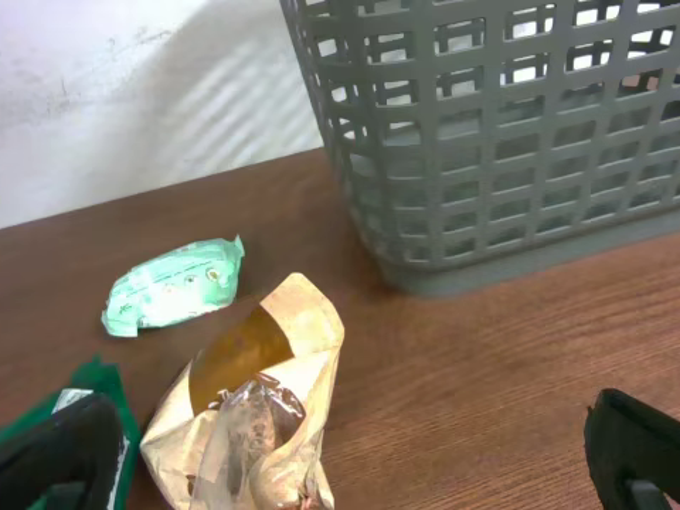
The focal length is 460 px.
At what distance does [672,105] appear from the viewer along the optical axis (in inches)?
10.78

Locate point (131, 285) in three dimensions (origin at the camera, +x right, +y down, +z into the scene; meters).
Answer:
(-0.164, 0.024, 0.371)

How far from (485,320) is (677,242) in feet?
0.582

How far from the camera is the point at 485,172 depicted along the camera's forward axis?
271 mm

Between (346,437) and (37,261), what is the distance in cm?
41.1

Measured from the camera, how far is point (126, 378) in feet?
1.116

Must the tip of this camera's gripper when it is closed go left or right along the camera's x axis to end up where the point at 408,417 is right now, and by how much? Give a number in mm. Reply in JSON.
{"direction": "right", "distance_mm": 37}

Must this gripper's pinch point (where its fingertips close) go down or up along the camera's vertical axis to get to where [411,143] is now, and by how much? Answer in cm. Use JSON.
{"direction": "up", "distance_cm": 9.6}

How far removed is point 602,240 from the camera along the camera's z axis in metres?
0.344

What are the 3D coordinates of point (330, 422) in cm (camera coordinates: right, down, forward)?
(-0.5, 10.2, 28.0)

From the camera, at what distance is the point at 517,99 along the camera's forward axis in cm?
24.1

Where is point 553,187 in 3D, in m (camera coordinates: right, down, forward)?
(0.134, -0.042, 0.281)

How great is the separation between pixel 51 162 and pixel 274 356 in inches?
18.43

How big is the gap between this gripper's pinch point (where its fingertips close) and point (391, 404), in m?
0.197

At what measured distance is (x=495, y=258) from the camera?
0.327m

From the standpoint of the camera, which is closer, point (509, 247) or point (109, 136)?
point (509, 247)

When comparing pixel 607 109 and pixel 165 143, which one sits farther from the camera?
pixel 165 143

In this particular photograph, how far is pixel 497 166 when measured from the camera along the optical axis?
0.270 m

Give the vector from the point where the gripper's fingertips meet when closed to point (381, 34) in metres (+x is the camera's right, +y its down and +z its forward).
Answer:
(0.015, -0.136, 0.118)

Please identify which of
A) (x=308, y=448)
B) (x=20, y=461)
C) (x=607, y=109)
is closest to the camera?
(x=20, y=461)

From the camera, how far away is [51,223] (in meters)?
0.574

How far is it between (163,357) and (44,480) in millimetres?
290

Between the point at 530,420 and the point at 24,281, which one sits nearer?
the point at 530,420

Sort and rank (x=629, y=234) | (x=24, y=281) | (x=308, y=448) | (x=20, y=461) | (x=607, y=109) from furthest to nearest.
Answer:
(x=24, y=281)
(x=629, y=234)
(x=607, y=109)
(x=308, y=448)
(x=20, y=461)

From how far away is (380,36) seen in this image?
214 mm

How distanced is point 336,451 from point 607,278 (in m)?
0.233

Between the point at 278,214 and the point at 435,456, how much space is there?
1.020 ft
